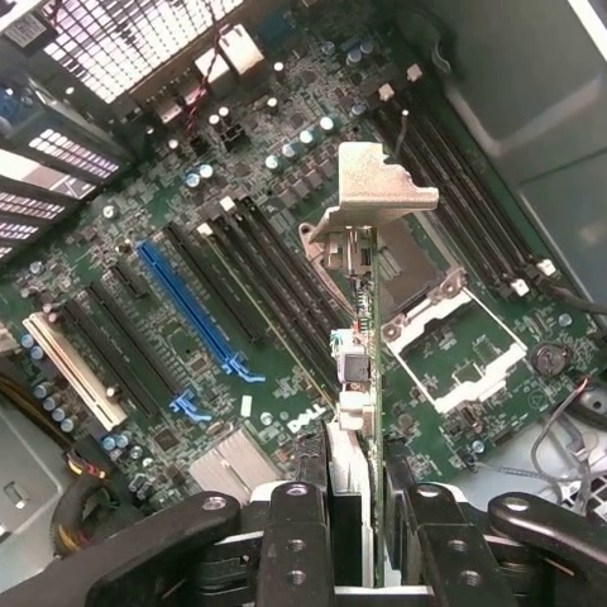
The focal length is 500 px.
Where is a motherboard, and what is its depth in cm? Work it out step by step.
Location: (172, 316)
Edges: (102, 447), (483, 158)
Size in pixels = √((483 - 102)² + (447 - 158)²) = 478 px
Physical size ≈ 30.5 cm
Depth = focal length × physical size / size in pixels = 500 × 30.5 / 478 = 31.9 cm
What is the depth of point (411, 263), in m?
0.317
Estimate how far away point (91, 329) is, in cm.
31.3
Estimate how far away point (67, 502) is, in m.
0.260
